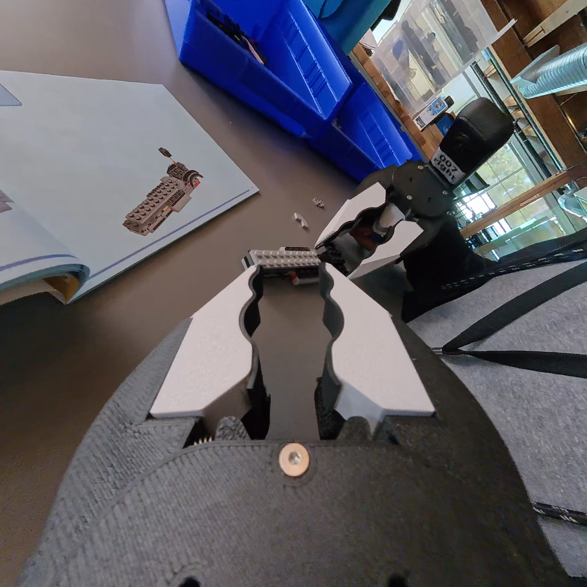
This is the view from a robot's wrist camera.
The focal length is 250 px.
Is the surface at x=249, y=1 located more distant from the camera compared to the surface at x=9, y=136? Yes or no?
yes

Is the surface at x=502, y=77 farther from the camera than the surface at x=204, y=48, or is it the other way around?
The surface at x=502, y=77 is more distant.

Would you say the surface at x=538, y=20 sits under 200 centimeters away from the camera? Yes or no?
no

